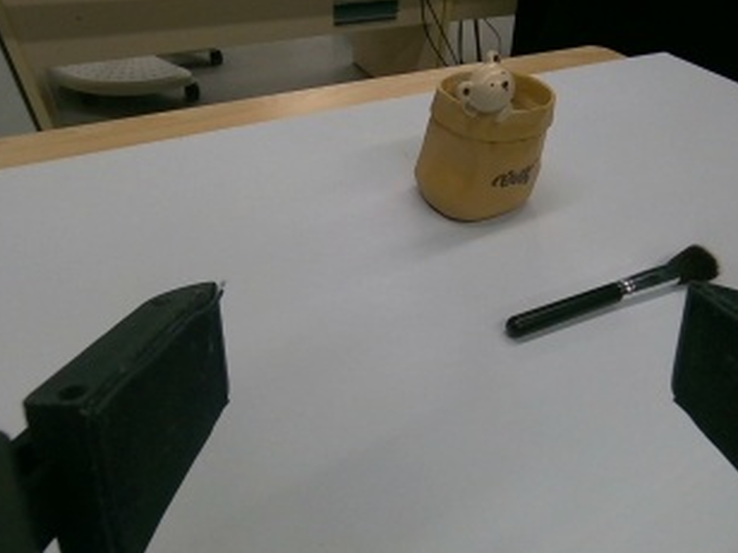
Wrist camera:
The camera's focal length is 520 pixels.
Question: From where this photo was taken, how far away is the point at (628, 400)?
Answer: 24 cm

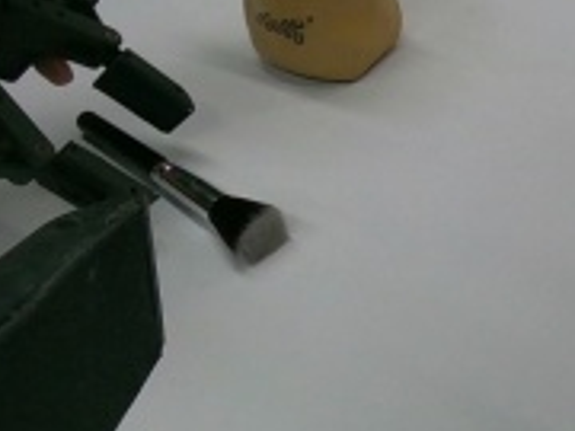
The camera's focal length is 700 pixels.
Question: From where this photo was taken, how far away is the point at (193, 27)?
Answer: 45 cm

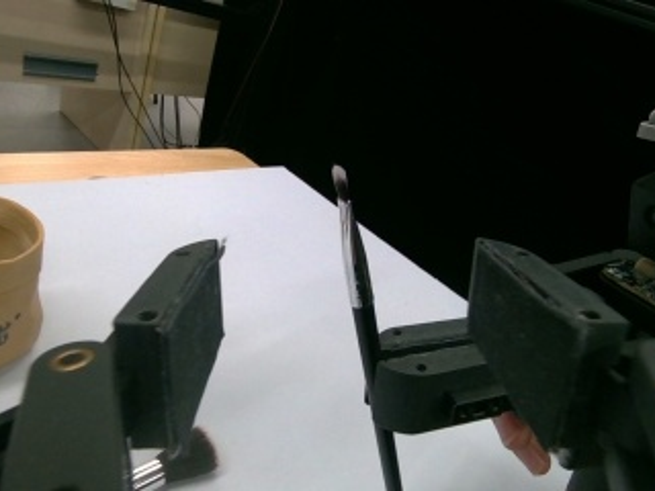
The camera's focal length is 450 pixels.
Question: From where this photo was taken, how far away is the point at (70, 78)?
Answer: 135 cm

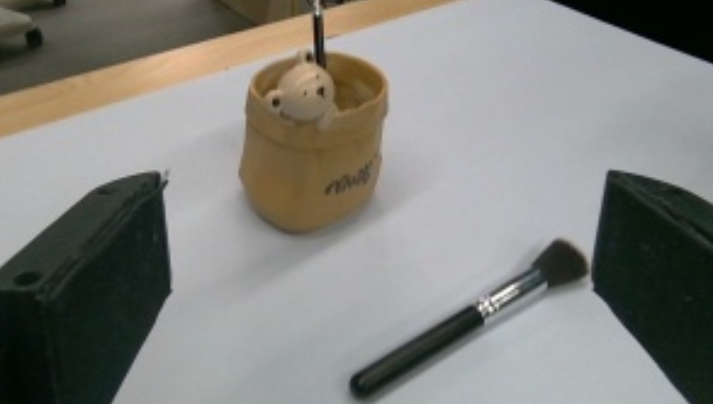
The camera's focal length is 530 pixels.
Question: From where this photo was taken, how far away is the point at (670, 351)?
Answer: 8 cm

